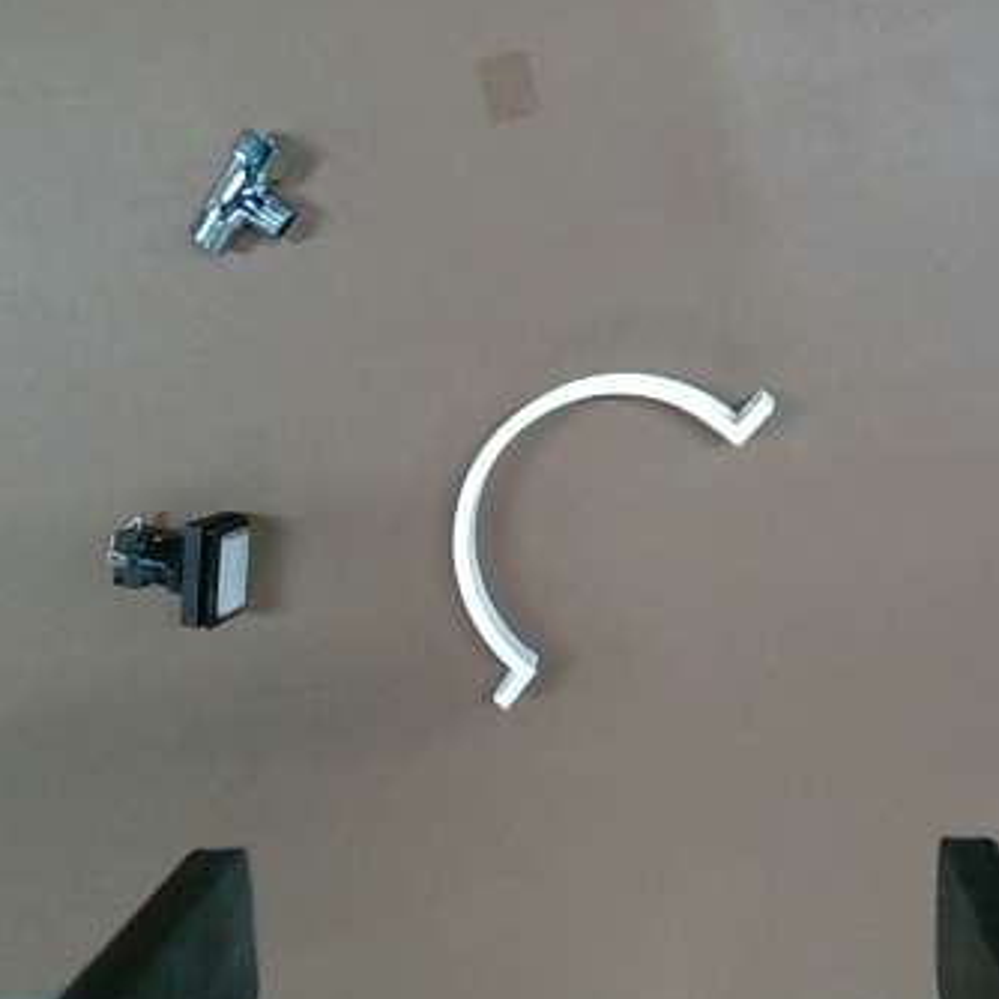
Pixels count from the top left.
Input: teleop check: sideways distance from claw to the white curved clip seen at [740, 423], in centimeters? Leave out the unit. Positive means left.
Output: -4
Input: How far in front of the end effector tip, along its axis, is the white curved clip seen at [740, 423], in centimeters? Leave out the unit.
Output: 39
